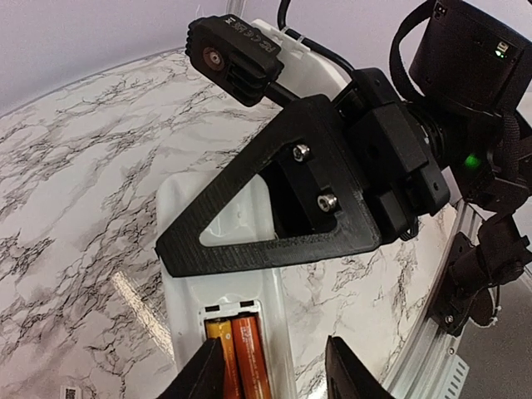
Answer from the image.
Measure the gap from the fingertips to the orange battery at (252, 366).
Approx. 1.2 cm
